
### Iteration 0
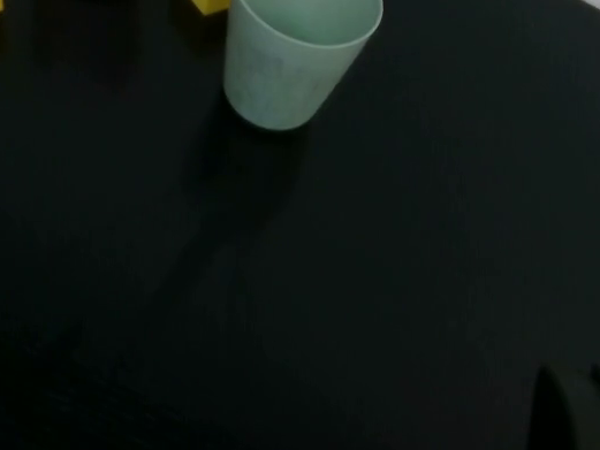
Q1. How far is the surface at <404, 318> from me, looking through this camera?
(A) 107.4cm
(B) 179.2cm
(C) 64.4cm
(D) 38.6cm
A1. (D) 38.6cm


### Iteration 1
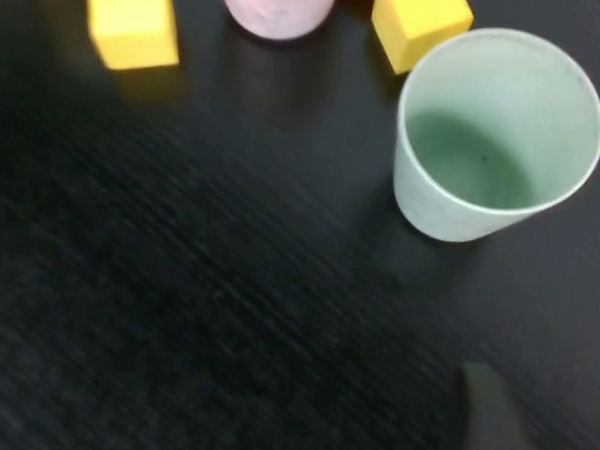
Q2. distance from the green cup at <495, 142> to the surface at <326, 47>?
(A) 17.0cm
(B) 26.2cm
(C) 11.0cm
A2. (C) 11.0cm

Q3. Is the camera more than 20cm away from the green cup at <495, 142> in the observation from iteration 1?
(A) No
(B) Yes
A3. (B) Yes

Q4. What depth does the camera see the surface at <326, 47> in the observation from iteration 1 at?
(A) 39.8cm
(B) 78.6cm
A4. (A) 39.8cm


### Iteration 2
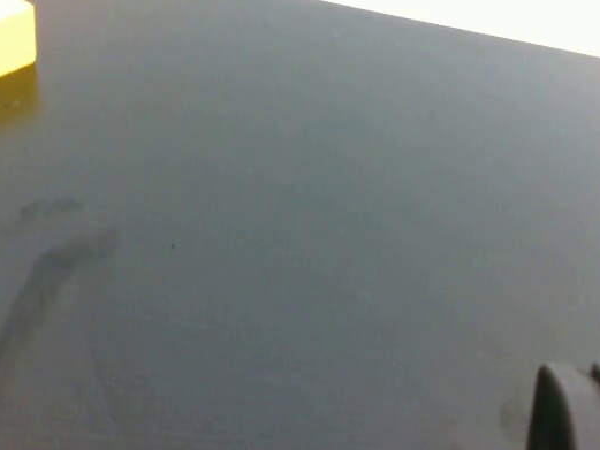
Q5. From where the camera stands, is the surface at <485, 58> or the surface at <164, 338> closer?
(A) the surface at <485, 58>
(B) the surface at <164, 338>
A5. (B) the surface at <164, 338>

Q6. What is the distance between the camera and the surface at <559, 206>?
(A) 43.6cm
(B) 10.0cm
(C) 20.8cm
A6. (A) 43.6cm

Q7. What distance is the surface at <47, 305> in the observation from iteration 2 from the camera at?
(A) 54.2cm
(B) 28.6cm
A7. (B) 28.6cm

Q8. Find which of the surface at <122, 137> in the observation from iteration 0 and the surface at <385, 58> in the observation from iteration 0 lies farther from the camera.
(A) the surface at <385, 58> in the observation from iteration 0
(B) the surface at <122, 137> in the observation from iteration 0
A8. (A) the surface at <385, 58> in the observation from iteration 0

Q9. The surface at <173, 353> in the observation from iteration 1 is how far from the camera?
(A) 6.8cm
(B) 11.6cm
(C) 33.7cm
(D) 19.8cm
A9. (C) 33.7cm

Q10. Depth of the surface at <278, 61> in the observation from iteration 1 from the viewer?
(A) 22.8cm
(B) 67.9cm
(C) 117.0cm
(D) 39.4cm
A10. (D) 39.4cm

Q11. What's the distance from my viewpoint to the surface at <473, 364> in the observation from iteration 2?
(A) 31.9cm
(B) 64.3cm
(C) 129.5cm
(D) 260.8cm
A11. (A) 31.9cm

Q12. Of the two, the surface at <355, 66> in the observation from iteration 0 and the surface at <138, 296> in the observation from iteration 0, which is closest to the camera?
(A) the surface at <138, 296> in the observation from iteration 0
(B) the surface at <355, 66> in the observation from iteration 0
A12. (A) the surface at <138, 296> in the observation from iteration 0

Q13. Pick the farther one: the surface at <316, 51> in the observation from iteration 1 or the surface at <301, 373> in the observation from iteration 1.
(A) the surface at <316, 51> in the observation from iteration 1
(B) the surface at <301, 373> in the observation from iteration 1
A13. (A) the surface at <316, 51> in the observation from iteration 1

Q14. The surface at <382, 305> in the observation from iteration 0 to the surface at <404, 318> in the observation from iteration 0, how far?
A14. 1.4cm

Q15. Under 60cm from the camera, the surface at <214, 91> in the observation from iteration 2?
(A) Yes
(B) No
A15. (A) Yes

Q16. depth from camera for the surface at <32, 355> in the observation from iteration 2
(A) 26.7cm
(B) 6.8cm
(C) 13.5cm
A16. (A) 26.7cm

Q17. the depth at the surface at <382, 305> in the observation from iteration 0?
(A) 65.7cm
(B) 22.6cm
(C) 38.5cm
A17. (C) 38.5cm

